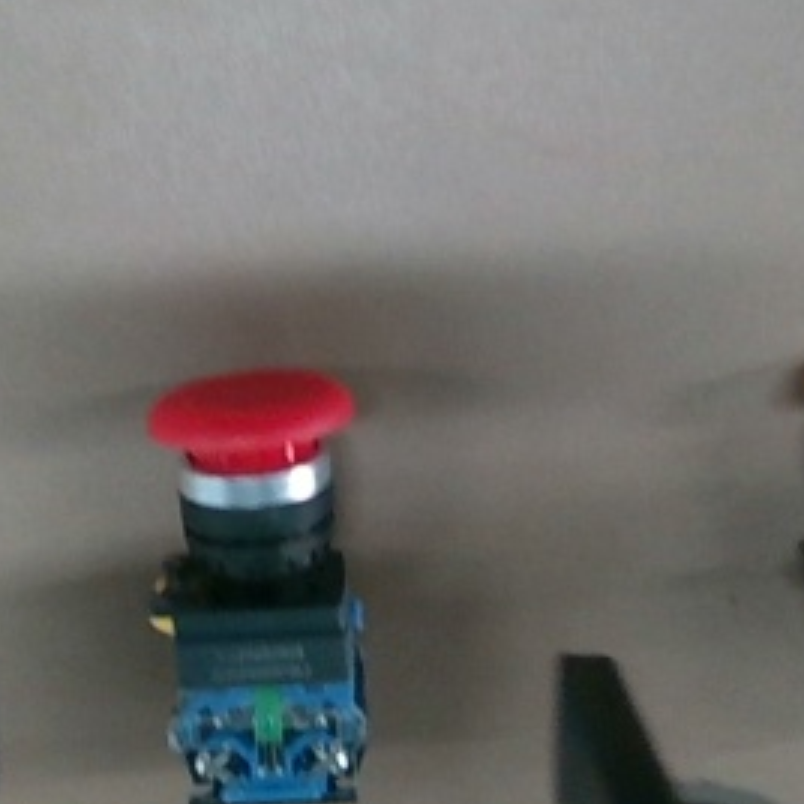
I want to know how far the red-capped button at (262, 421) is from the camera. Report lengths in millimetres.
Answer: 212 millimetres
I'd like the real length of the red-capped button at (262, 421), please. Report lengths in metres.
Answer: 0.037 metres
